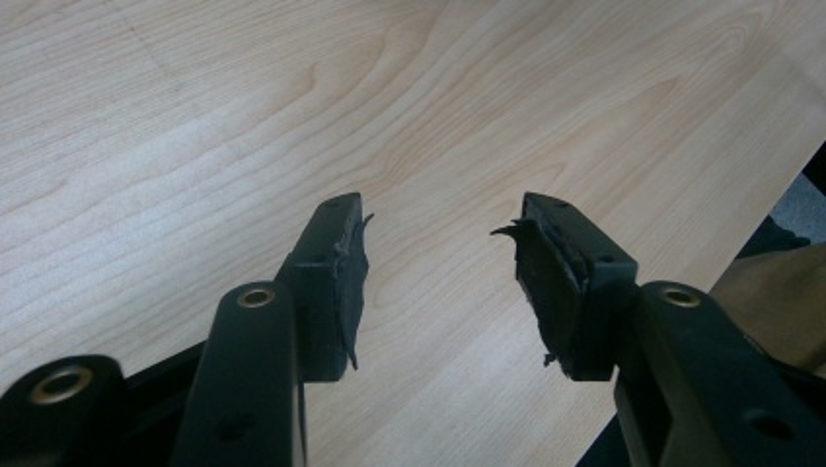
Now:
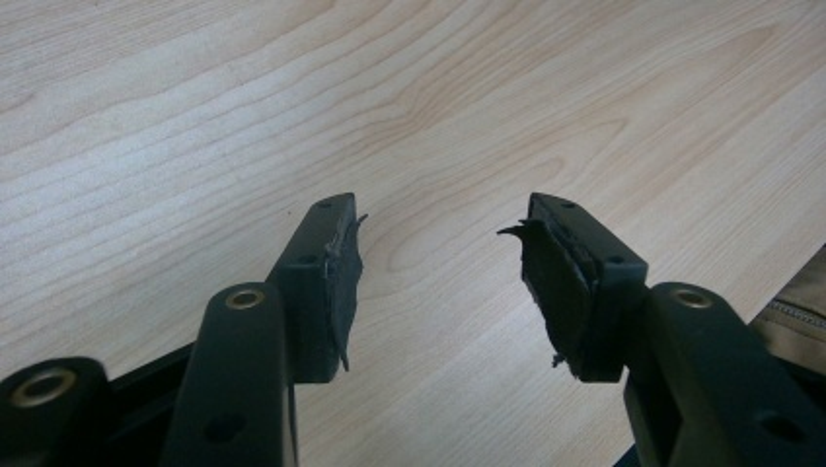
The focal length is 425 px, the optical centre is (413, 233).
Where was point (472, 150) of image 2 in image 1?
[437, 200]
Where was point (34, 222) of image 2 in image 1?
[70, 289]
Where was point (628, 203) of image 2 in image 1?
hidden
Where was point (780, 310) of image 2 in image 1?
hidden
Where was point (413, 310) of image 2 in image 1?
[398, 339]
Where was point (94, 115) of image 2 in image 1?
[117, 194]
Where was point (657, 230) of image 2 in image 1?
hidden
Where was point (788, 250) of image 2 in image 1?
[707, 262]
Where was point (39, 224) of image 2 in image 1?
[75, 291]
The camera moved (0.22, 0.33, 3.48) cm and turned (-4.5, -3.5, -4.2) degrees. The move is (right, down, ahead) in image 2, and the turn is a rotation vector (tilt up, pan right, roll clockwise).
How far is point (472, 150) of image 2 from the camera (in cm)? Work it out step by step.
Match in image 1: (437, 200)
Lens distortion: small
With the camera's turn undone = (437, 200) rotated by (4.5, 3.5, 4.2) degrees = (467, 169)
Disparity in y = 169 − 150 = 19 px
Pixels from centre = 169 − 233 = -64 px
Depth = (focal length × move down − pixels from centre × move ahead) / disparity = (425 × 0.33 − (-64) × 3.48) / 19 = (140.25 − (-222.72)) / 19 = 362.97 / 19 = 19.1 cm
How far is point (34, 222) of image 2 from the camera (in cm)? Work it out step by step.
Match in image 1: (70, 289)
Lens distortion: small
With the camera's turn undone = (70, 289) rotated by (4.5, 3.5, 4.2) degrees = (111, 231)
Disparity in x = 111 − 34 = 77 px
Pixels from centre = 111 − 413 = -302 px
Depth = (focal length × move right − pixels from centre × move ahead) / disparity = (425 × 0.22 − (-302) × 3.48) / 77 = (93.5 − (-1050.96)) / 77 = 1144.46 / 77 = 14.9 cm
